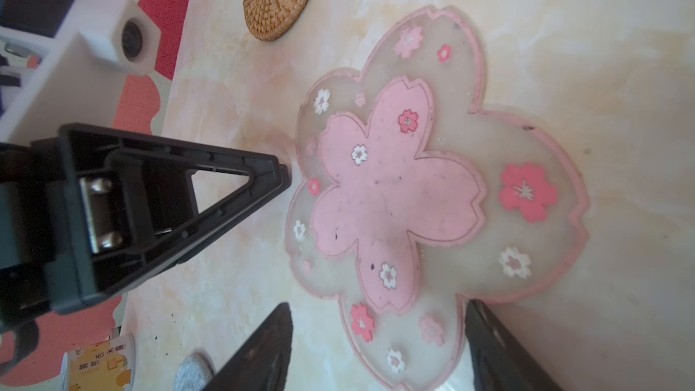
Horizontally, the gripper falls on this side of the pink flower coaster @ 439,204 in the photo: left
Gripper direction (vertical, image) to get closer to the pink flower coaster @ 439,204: up.
